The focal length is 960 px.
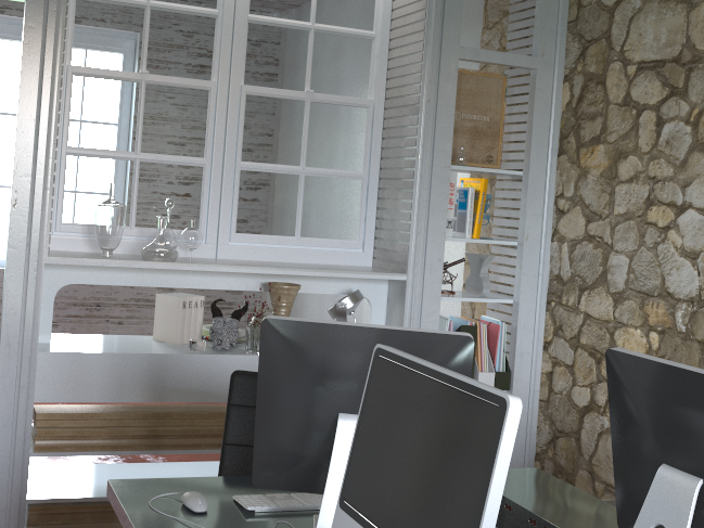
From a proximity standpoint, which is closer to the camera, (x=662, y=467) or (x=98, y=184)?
(x=662, y=467)

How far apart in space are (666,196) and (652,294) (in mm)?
373

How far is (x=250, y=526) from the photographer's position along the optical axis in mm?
2241

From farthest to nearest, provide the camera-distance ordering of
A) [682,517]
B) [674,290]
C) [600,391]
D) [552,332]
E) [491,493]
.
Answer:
[552,332] → [600,391] → [674,290] → [682,517] → [491,493]

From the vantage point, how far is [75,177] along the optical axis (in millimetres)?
3815

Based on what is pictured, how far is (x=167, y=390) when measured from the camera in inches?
145

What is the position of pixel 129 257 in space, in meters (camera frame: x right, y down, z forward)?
(-0.87, -0.02, 3.73)

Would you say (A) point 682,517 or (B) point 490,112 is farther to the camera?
(B) point 490,112

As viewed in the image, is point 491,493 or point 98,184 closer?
point 491,493

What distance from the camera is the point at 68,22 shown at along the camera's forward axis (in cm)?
372

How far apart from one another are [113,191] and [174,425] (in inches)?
37.0

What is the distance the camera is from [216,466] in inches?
164

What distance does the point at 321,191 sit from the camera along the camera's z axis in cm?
426

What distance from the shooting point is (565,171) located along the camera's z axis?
4241mm

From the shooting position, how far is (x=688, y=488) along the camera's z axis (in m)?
1.96

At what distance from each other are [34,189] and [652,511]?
2357mm

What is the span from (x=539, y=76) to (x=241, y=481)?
96.2 inches

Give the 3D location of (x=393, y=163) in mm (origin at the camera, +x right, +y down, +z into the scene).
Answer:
(179, -443, 4215)

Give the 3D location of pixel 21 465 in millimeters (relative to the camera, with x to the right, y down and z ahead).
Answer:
(-1205, 735, 3474)

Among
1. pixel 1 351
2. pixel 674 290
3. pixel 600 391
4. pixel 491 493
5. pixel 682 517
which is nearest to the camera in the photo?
pixel 491 493

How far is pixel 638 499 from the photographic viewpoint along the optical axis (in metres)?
2.14

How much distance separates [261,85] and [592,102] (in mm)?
1400

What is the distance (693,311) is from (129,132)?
2271mm
